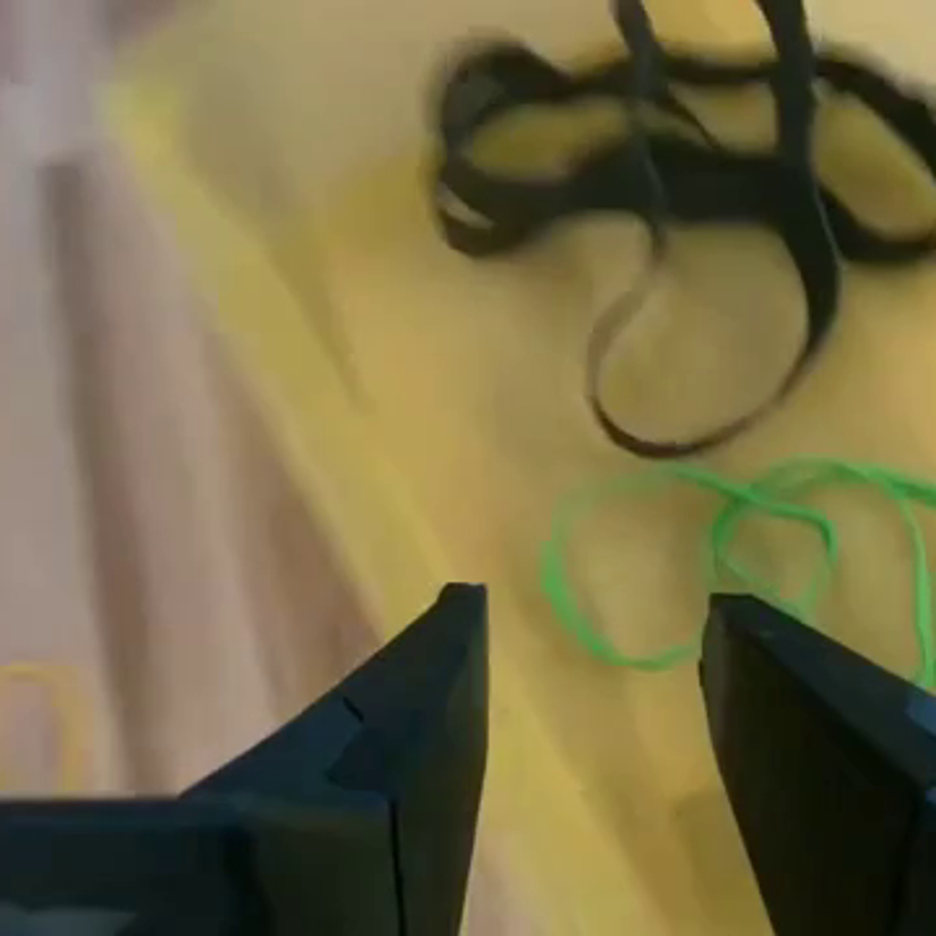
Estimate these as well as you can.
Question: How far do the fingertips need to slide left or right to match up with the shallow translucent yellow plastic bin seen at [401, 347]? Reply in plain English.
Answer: The TCP must translate sideways to align with the shallow translucent yellow plastic bin seen at [401, 347], by 46 mm to the left.

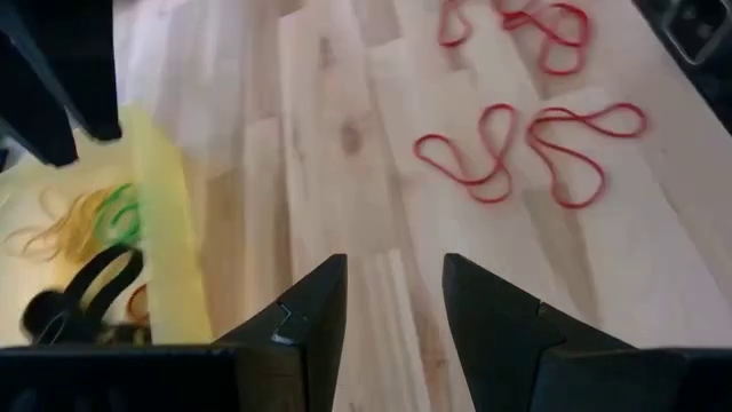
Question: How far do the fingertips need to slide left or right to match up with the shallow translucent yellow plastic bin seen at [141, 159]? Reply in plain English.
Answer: The TCP must translate sideways to align with the shallow translucent yellow plastic bin seen at [141, 159], by 202 mm to the left.

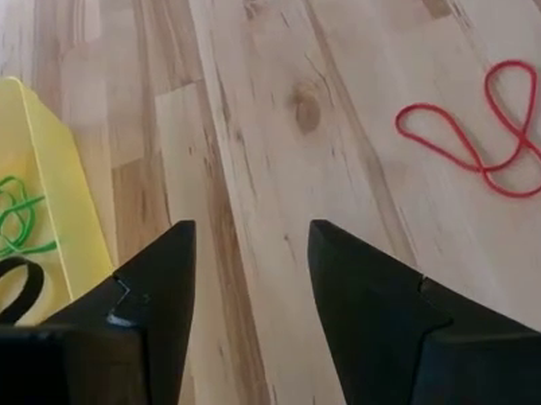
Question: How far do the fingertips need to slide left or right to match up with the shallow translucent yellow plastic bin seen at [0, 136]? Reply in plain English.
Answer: The TCP must translate sideways to align with the shallow translucent yellow plastic bin seen at [0, 136], by 191 mm to the left.

